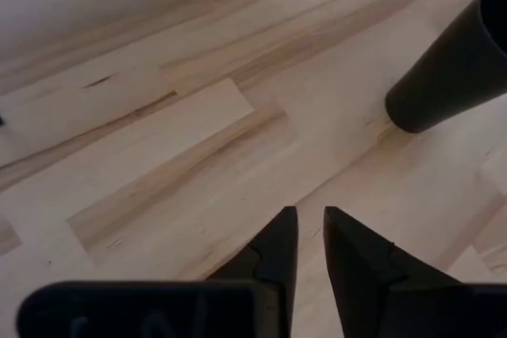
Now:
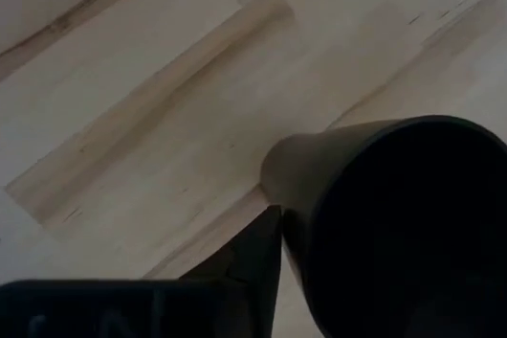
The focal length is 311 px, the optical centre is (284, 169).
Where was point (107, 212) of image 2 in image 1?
[140, 245]
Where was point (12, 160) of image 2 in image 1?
[80, 199]
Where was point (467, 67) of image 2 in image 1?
[411, 155]
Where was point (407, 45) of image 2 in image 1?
[366, 138]
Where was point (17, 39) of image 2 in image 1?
[107, 121]
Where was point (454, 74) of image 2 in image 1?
[402, 159]
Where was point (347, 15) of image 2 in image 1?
[323, 119]
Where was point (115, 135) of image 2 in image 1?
[157, 186]
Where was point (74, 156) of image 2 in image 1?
[124, 199]
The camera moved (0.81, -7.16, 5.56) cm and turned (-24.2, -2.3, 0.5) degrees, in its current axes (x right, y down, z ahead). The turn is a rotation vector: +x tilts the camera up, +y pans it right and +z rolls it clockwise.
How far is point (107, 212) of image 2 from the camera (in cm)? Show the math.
Same point in image 1: (140, 245)
Lens distortion: small
With the camera's turn undone = (140, 245) rotated by (24.2, 2.3, -0.5) degrees = (157, 113)
Shift in y = 113 − 212 = -99 px
Pixels from centre = 113 − 169 = -56 px
Depth = (focal length × move down − pixels from centre × move ahead) / shift = (311 × (-7.16) − (-56) × 5.56) / (-99) = (-2226.76 − (-311.36)) / (-99) = -1915.4 / (-99) = 19.3 cm
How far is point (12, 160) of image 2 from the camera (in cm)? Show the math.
Same point in image 1: (80, 199)
Lens distortion: small
With the camera's turn undone = (80, 199) rotated by (24.2, 2.3, -0.5) degrees = (88, 67)
Shift in y = 67 − 160 = -93 px
Pixels from centre = 67 − 169 = -102 px
Depth = (focal length × move down − pixels from centre × move ahead) / shift = (311 × (-7.16) − (-102) × 5.56) / (-93) = (-2226.76 − (-567.12)) / (-93) = -1659.64 / (-93) = 17.8 cm
